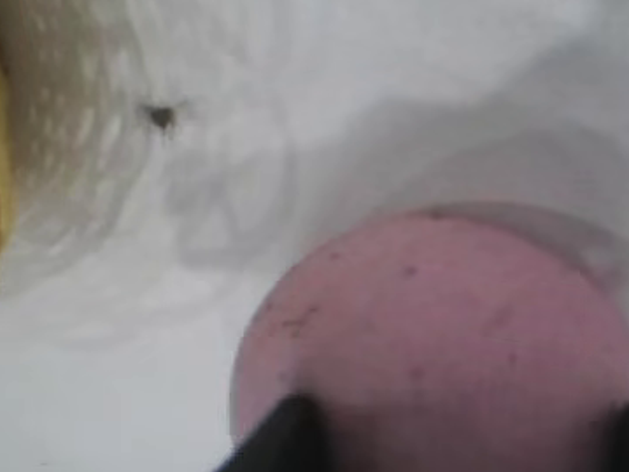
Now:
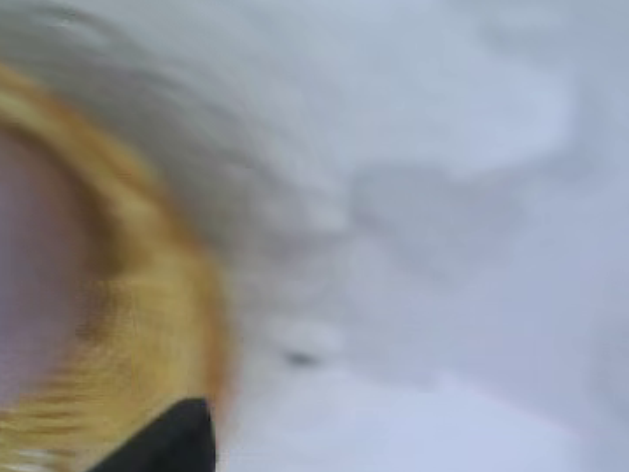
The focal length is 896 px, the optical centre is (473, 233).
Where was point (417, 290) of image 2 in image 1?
[271, 1]
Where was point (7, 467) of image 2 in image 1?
out of view
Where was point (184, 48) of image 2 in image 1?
out of view
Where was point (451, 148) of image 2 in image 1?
out of view
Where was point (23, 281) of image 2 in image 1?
out of view
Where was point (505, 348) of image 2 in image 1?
[405, 73]
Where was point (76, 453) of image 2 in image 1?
out of view
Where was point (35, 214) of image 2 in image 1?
out of view
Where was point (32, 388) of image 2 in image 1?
out of view
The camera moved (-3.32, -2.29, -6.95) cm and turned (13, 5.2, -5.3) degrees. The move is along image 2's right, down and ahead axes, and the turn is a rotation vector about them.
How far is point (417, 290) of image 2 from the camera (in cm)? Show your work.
Match in image 1: (271, 1)
Lens distortion: small
Without the rotation = (271, 1) rotated by (-13, -5.2, 5.3) degrees = (205, 185)
Parallax in x = 205 - 417 = -212 px
Pixels from centre = 205 - 473 = -268 px
Depth = (focal length * move right - pixels from centre * move ahead) / parallax = (896 * (-3.32) - (-268) * (-6.95)) / (-212) = (-2974.72 - 1862.6) / (-212) = -4837.32 / (-212) = 22.8 cm
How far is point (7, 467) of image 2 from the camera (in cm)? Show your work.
Match in image 1: out of view, so can't triangulate
Depth by eye ~ 23.8 cm
